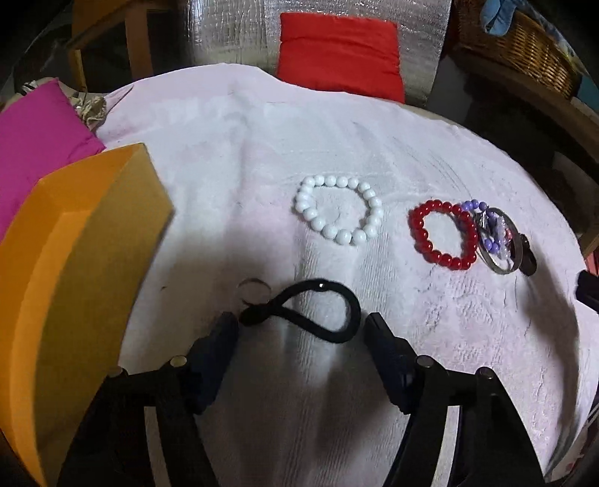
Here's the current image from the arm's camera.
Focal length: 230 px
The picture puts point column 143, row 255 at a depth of 129 millimetres.
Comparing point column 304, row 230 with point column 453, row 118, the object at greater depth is point column 453, row 118.
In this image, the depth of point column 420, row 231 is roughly 148 millimetres.
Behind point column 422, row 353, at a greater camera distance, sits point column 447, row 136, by 199 millimetres.
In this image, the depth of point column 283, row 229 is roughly 154 millimetres.
